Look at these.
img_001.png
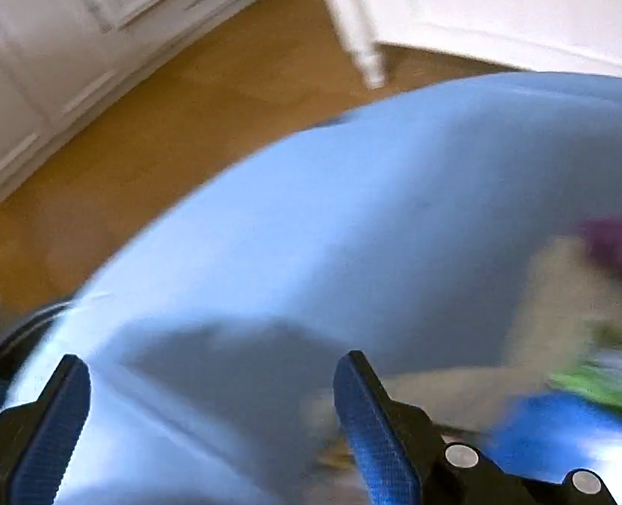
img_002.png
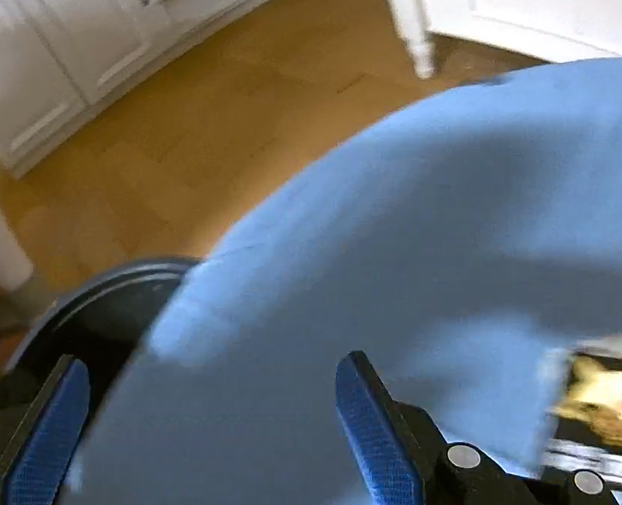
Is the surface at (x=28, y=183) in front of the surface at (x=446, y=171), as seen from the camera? No
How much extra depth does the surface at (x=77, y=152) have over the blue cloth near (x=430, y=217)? 1401 mm
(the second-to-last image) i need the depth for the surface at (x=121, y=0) 1686 mm
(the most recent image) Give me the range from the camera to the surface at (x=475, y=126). 251 mm
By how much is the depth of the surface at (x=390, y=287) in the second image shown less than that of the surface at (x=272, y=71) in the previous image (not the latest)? 1382 mm
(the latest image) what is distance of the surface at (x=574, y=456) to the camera 139 mm
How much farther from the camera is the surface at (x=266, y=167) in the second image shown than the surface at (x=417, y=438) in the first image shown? 1123 mm
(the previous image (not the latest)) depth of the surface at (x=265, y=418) 193 mm
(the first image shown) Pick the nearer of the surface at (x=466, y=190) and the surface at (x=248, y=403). The surface at (x=248, y=403)
